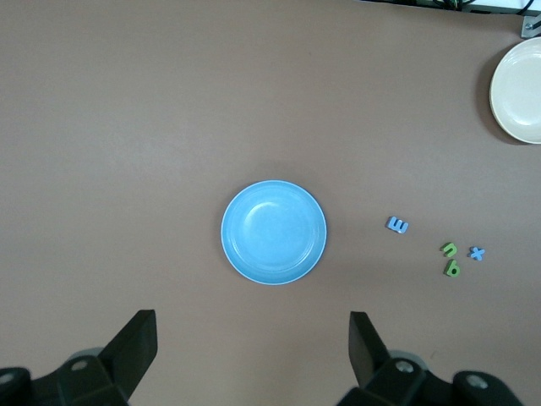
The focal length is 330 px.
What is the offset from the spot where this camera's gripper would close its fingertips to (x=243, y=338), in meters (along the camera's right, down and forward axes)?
(-0.049, 0.203, 0.492)

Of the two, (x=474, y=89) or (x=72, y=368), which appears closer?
(x=72, y=368)

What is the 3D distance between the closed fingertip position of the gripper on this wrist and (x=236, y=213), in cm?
46.9

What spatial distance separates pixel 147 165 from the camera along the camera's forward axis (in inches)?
24.73

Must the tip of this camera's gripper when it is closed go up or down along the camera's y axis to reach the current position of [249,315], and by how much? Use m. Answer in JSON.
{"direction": "down", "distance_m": 0.154}

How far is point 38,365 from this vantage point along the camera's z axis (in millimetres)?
644

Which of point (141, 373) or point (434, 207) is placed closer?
point (141, 373)

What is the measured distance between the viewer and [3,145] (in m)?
0.616

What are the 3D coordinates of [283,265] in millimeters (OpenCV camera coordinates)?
(20, 114, 640)

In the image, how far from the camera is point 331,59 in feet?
2.063

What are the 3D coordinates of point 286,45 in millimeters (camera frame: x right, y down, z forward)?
(25, -309, 624)

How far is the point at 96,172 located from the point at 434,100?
67.2 centimetres

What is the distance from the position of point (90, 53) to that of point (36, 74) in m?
0.107

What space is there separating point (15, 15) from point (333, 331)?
2.794 feet

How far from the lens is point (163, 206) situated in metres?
0.634

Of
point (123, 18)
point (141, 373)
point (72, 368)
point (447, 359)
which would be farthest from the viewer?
point (447, 359)

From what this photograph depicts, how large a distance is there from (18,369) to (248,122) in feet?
1.871

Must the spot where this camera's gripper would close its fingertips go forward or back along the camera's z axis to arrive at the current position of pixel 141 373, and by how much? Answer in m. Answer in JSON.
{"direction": "back", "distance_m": 0.032}

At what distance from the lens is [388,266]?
657 mm

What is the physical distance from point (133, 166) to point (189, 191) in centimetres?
11.8

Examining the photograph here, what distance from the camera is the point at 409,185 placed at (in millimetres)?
649

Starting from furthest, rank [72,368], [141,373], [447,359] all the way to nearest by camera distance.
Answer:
[447,359], [141,373], [72,368]

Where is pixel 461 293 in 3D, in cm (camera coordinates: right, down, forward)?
(38.7, 17.7, 66.6)

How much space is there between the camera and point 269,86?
628mm

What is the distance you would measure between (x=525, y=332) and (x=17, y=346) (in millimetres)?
1030

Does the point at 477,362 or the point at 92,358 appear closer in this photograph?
the point at 92,358

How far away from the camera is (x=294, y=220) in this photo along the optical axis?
2.095 ft
